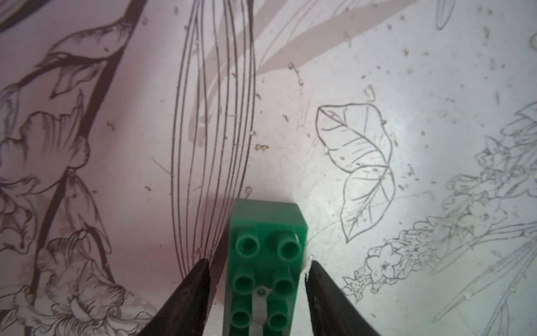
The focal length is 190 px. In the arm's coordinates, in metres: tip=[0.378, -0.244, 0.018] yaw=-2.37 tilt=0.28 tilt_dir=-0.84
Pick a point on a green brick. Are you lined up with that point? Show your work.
Green brick: at (264, 261)
Spot straight below the gripper: (260, 271)
Error right in the picture ≈ 0.001 m
Error up in the picture ≈ 0.017 m
Picture right, in the arm's axes = (cos(yaw), sin(yaw)) = (cos(-2.37), sin(-2.37)) = (-0.717, -0.697)
Picture up, in the arm's axes = (-sin(yaw), cos(yaw)) = (0.697, -0.717)
Move = error right · picture right + error up · picture up = 0.001 · (-0.717, -0.697) + 0.017 · (0.697, -0.717) = (0.011, -0.013) m
Target = tip + move = (0.378, -0.244) + (0.011, -0.013) = (0.389, -0.257) m
Length of the move = √(0.011² + (-0.013)²) = 0.017 m
Lined up (within 0.02 m)? 0.017 < 0.02, so yes
